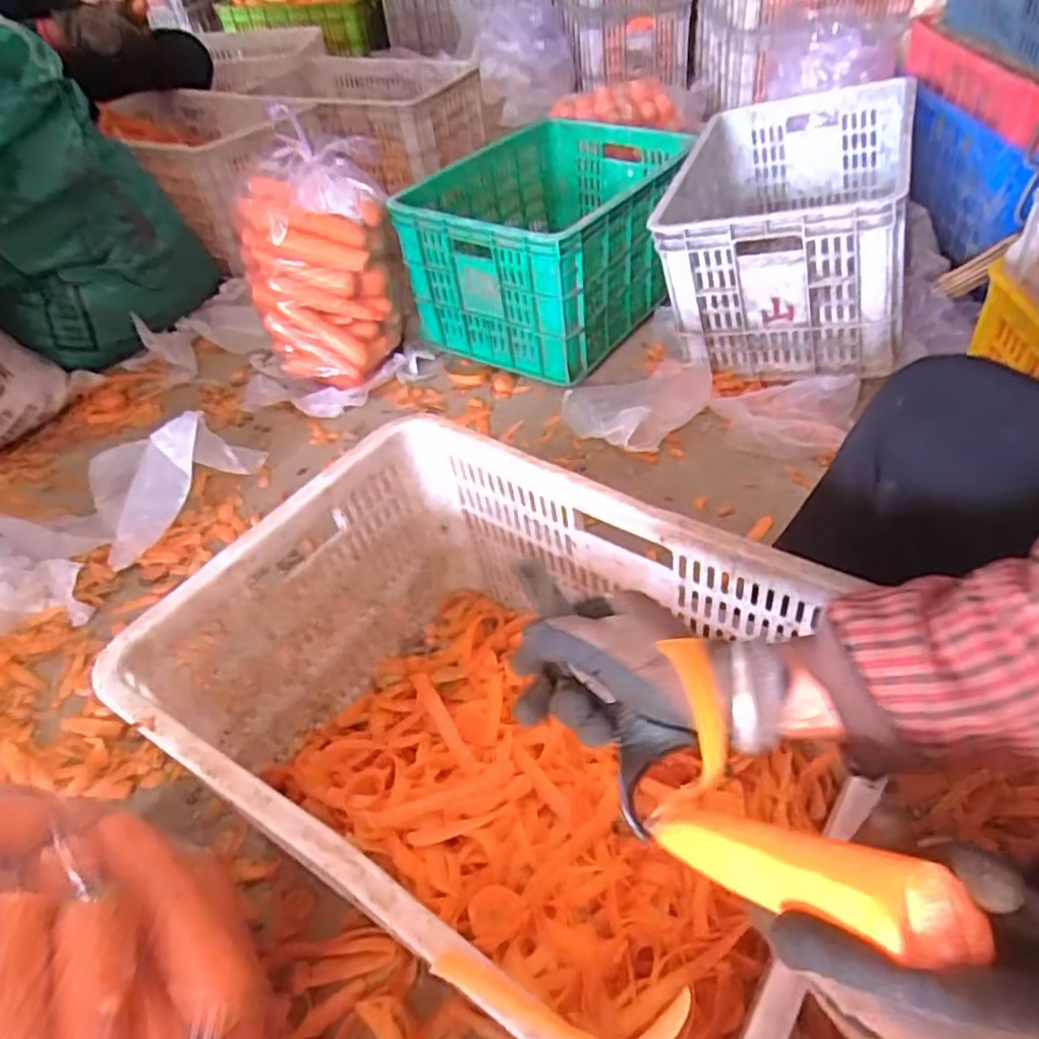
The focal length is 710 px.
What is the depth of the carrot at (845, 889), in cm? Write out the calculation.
Edges: (652, 825), (993, 938)
Actual span ~ 15.5 cm
Span in pixels = sqrt((993 - 652)**2 + (938 - 825)**2) = 359 px
Depth = focal length * actual span / span in pixels = 710 * 15.5 / 359 = 30.7 cm
